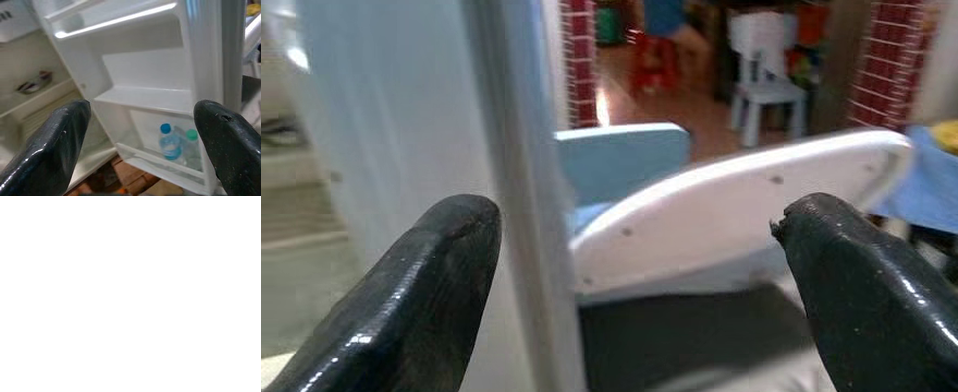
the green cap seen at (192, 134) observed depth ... 419 millimetres
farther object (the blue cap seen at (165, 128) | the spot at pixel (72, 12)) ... The blue cap seen at (165, 128)
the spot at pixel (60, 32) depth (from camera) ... 414 millimetres
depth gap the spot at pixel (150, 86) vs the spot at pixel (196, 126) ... 319 millimetres
